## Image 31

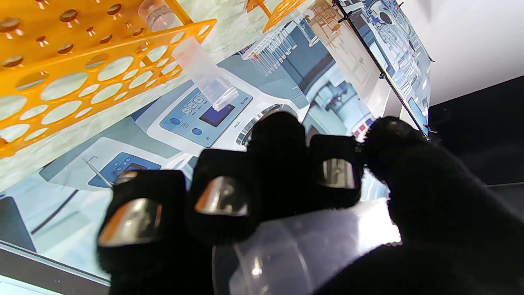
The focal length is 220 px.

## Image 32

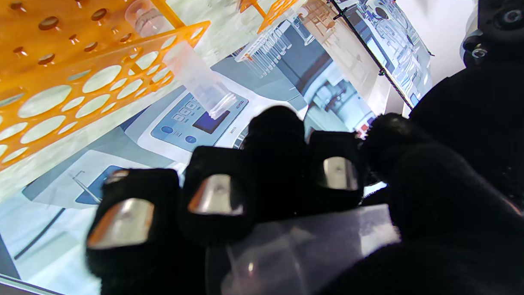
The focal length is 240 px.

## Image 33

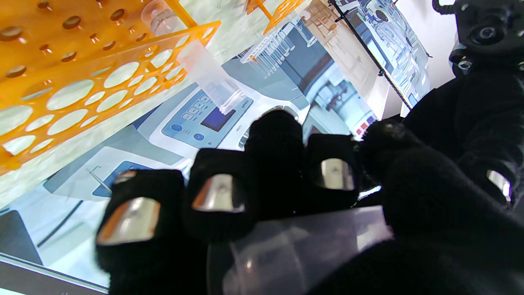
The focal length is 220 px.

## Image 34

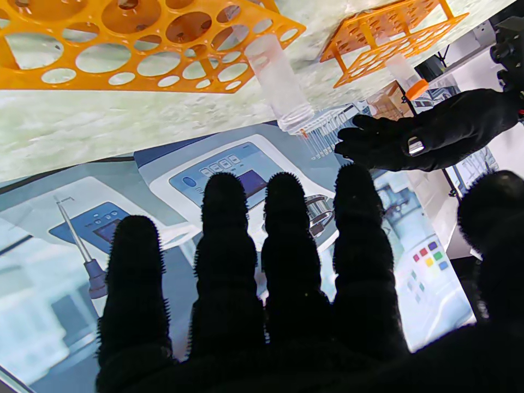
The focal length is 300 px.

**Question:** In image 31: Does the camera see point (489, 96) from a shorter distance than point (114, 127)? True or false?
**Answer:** false

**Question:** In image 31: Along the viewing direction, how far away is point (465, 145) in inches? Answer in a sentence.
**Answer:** Relative to the camera, point (465, 145) sits at a depth of 120.7 inches.

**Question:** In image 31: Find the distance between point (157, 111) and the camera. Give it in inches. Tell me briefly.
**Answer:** Looking through the camera, point (157, 111) is about 26.1 inches away.

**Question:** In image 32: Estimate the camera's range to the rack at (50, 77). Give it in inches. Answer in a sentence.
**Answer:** The camera is separated from the rack at (50, 77) by 4.7 inches.

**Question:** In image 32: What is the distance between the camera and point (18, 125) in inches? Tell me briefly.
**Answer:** Point (18, 125) lies at roughly 5.3 inches from the camera.

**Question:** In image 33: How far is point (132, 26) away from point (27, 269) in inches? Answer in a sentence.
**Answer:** The actual distance between point (132, 26) and point (27, 269) is close to 20.4 inches.

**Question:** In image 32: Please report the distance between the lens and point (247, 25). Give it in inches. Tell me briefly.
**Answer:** From the lens, point (247, 25) is about 21.8 inches away.

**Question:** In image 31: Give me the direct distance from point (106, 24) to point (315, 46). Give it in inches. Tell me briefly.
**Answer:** From point (106, 24) to point (315, 46) it is 47.3 inches.

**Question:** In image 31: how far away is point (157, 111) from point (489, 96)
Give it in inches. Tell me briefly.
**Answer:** Going straight from point (489, 96) to point (157, 111) covers 167.7 inches.

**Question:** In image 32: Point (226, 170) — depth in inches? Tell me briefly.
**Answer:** Point (226, 170) appears at a camera distance of 2.5 inches.

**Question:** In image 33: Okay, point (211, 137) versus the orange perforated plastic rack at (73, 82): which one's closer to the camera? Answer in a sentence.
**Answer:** When point (211, 137) and the orange perforated plastic rack at (73, 82) are compared by distance to the camera, the closer is the orange perforated plastic rack at (73, 82).

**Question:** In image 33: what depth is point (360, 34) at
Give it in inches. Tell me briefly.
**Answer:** From the lens, point (360, 34) is about 58.4 inches away.

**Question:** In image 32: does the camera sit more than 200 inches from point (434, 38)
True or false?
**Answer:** false

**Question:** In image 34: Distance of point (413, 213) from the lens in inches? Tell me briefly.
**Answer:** Point (413, 213) lies at roughly 50.2 inches from the camera.

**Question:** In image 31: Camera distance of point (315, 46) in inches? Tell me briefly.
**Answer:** The distance from the camera to point (315, 46) is 48.0 inches.

